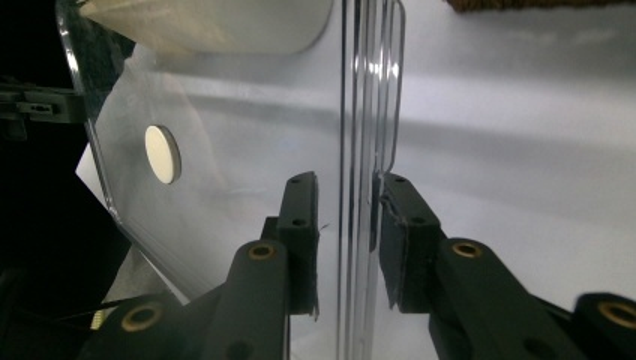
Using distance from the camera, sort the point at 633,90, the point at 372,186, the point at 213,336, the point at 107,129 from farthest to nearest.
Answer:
1. the point at 107,129
2. the point at 633,90
3. the point at 372,186
4. the point at 213,336

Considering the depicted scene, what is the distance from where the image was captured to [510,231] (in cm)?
12.4

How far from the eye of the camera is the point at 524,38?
142 millimetres

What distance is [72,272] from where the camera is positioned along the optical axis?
1223 mm

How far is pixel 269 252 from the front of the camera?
7.0 centimetres

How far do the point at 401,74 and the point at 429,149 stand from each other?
0.156 feet

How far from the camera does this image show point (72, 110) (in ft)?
0.865

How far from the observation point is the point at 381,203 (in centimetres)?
9.1

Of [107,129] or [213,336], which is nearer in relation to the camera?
[213,336]

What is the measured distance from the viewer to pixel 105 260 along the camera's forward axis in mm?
1300

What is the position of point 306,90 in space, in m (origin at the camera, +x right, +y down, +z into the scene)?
(-0.007, -0.058, 0.215)

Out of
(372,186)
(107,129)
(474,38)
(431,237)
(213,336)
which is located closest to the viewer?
(213,336)

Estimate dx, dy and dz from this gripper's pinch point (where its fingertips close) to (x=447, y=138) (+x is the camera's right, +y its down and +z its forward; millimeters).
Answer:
(51, -25, 36)

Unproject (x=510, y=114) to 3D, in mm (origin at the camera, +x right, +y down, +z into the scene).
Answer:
(81, -27, 136)

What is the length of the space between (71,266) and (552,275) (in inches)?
59.87

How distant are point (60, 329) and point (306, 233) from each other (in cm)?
47.0

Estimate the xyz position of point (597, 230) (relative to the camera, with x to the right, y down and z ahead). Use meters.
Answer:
(0.095, 0.017, 0.109)

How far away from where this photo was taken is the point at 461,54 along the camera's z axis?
0.515 ft

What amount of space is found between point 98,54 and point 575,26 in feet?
1.003

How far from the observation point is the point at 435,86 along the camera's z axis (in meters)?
0.159

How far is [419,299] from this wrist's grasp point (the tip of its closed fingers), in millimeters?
44

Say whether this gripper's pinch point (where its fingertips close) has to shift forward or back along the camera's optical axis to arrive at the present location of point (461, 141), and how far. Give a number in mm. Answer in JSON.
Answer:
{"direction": "forward", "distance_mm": 32}

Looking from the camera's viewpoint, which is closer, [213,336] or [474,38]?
[213,336]

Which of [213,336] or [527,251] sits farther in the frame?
[527,251]

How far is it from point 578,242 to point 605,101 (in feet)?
0.174

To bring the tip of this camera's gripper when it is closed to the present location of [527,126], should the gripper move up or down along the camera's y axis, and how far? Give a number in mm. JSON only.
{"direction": "up", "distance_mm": 28}

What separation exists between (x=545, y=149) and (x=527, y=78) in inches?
1.29
